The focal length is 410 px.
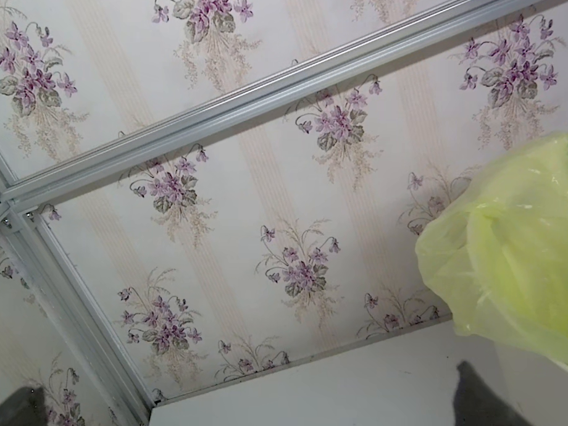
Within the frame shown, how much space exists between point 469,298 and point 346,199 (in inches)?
11.97

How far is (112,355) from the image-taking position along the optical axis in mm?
612

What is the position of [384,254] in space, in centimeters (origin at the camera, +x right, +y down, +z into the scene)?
(13.9, 5.2, 61.0)

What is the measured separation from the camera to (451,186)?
0.576 meters

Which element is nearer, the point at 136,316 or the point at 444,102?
the point at 444,102

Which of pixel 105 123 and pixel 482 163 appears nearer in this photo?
pixel 105 123

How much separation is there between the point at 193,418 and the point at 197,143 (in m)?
0.375

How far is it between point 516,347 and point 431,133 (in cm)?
35.7

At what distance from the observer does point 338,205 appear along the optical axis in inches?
21.95

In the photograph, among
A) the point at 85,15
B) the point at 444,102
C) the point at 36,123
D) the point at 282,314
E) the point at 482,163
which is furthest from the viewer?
the point at 282,314

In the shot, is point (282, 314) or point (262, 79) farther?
point (282, 314)

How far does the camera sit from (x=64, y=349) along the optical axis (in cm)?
56.1

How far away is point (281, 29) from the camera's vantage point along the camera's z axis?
1.545ft

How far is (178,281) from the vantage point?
0.580 metres

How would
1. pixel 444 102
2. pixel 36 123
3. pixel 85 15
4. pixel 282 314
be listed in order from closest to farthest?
pixel 85 15 < pixel 36 123 < pixel 444 102 < pixel 282 314

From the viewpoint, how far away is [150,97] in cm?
47.4

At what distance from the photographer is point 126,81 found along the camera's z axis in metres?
0.466

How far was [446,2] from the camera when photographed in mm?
464

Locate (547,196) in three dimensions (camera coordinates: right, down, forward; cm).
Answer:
(19.6, -1.4, 33.0)

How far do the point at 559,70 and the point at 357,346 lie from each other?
438mm

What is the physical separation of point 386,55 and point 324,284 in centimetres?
30.8

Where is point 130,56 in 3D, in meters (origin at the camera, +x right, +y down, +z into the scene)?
(-0.181, -0.172, 0.460)

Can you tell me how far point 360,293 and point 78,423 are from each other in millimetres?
419
